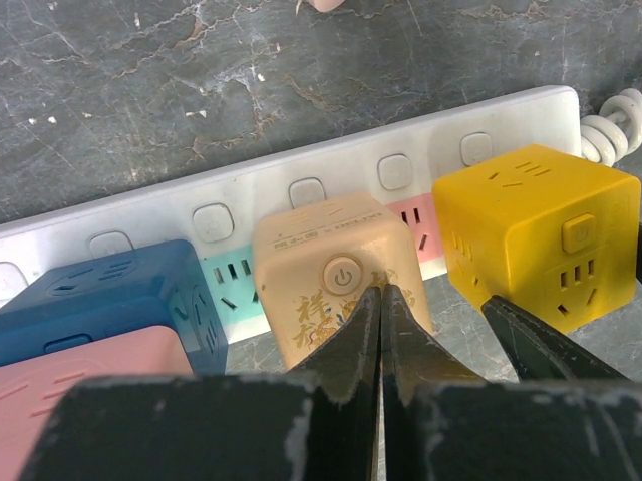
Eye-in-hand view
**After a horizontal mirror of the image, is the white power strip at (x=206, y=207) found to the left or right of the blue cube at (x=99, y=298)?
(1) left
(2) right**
1

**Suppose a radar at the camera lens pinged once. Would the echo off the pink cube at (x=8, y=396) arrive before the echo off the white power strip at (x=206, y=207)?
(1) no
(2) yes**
2

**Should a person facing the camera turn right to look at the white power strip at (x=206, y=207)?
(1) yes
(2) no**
1

